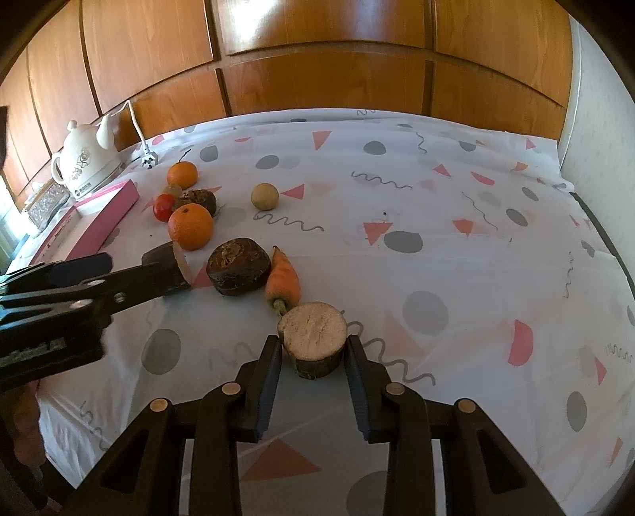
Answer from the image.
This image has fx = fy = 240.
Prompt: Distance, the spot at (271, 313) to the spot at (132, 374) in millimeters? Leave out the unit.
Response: 101

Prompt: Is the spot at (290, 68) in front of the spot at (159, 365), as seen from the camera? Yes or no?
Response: No

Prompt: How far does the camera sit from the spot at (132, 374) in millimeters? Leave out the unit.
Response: 114

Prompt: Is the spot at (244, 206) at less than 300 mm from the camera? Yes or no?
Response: Yes

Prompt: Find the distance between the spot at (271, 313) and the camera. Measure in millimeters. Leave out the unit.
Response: 142

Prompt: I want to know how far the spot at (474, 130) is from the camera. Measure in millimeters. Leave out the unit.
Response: 319

